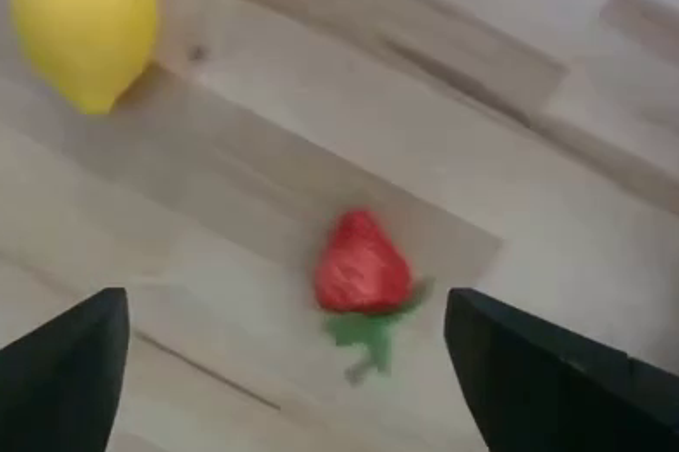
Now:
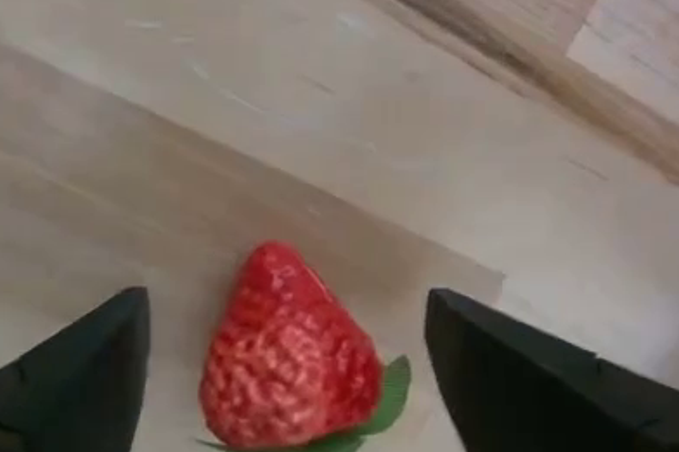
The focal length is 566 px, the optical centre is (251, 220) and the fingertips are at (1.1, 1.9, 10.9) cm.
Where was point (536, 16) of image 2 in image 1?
[524, 87]
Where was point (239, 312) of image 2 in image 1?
[344, 246]
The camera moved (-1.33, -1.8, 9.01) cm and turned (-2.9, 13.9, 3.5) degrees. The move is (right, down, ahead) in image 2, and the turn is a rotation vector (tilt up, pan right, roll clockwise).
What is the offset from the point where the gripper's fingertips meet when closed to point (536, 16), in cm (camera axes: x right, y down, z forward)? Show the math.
Same point in image 1: (524, 87)
Lens distortion: small
Corrected for the turn = (524, 87) rotated by (2.9, -13.9, -3.5) degrees = (364, 57)
Shift in x = 364 - 536 = -172 px
Pixels from centre = 364 - 251 = 113 px
Depth = (focal length × move right - pixels from centre × move ahead) / shift = (566 × (-1.33) - 113 × 9.01) / (-172) = (-752.78 - 1018.13) / (-172) = -1770.91 / (-172) = 10.3 cm
Right of the camera = (x - centre x) × depth / focal length = (536 - 251) × 10.3 / 566 = 5.2 cm
Down from the camera = (y - centre y) × depth / focal length = (16 - 220) × 10.3 / 566 = -3.7 cm
Offset = (right, down, depth) - fingertips = (5.2, -3.7, 10.3) - (1.1, 1.9, 10.9) = (4.1, -5.6, -0.6) cm
Is that point where the fingertips would close? no
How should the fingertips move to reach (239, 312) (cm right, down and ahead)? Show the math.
Same point in image 1: (344, 246)
Lens distortion: small
Corrected for the turn = (344, 246) rotated by (2.9, -13.9, -3.5) degrees = (206, 216)
Shift in y = 216 - 312 = -96 px
Pixels from centre = 216 - 220 = -4 px
Depth = (focal length × move down - pixels from centre × move ahead) / shift = (566 × (-1.8) - (-4) × 9.01) / (-96) = (-1018.8 - (-36.04)) / (-96) = -982.76 / (-96) = 10.2 cm
Right of the camera = (x - centre x) × depth / focal length = (239 - 251) × 10.2 / 566 = -0.2 cm
Down from the camera = (y - centre y) × depth / focal length = (312 - 220) × 10.2 / 566 = 1.7 cm
Offset = (right, down, depth) - fingertips = (-0.2, 1.7, 10.2) - (1.1, 1.9, 10.9) = (-1.3, -0.2, -0.7) cm
Is that point where the fingertips would close? yes
